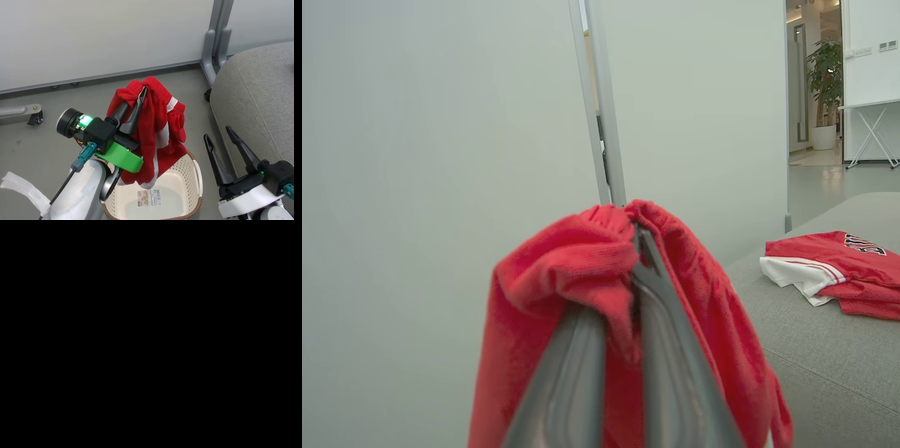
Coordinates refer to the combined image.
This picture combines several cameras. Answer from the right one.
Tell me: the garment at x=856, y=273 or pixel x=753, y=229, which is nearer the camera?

The garment at x=856, y=273

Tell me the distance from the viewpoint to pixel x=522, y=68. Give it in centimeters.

62.6 centimeters

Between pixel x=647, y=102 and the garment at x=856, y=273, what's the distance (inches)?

23.9 inches

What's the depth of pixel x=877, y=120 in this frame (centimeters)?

279.2 centimeters

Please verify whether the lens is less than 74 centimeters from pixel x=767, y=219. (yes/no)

No

